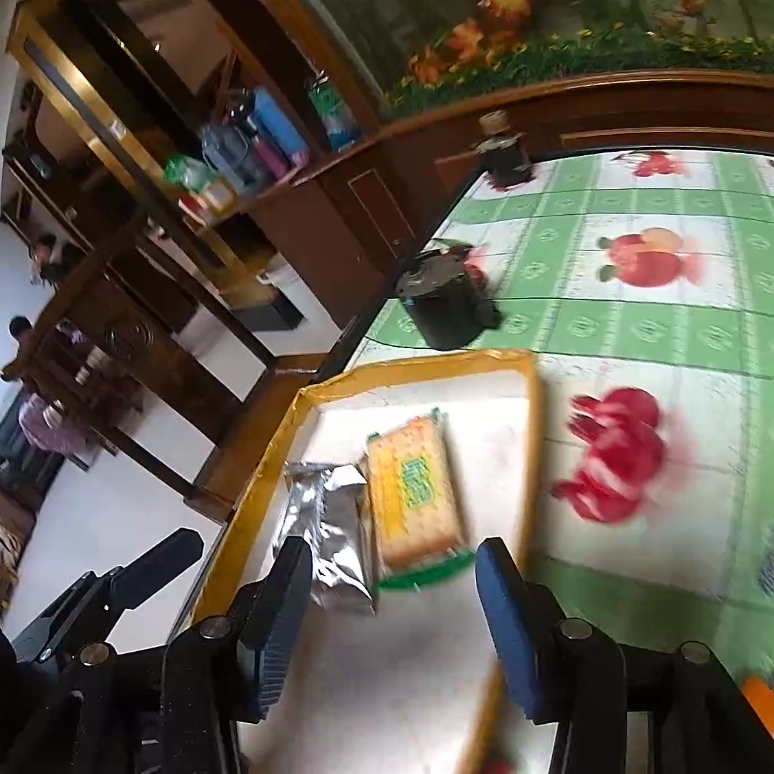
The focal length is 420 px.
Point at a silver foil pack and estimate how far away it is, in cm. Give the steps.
Location: (327, 512)
Endpoints: (322, 607), (326, 464)
Size in the image = sqrt((326 - 322)**2 + (607 - 464)**2) = 143 px
Actual size ~ 9.1 cm
Distance from the camera = focal length * actual size / size in the image = 420 * 9.1 / 143 = 26.7 cm
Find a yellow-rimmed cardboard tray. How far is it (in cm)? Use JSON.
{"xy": [365, 757], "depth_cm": 17.5}
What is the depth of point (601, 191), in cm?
35.4
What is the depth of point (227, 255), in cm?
186.2
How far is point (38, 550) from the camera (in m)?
2.637
